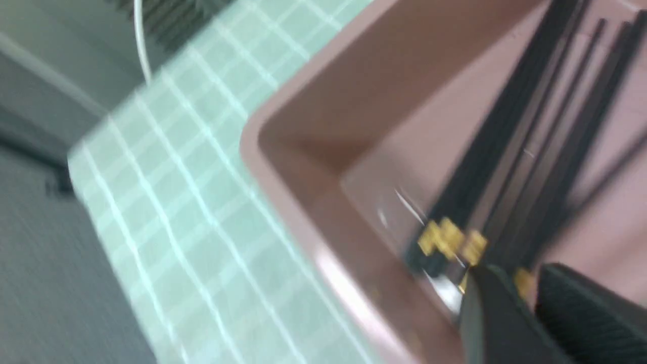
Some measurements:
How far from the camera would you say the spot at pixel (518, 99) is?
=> 31.9 centimetres
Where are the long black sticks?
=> The long black sticks are in the pinkish-brown tray.
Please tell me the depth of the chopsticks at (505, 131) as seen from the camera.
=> 31.5 centimetres
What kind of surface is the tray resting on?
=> A pale green surface with a white grid pattern
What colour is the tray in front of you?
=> Pinkish brown
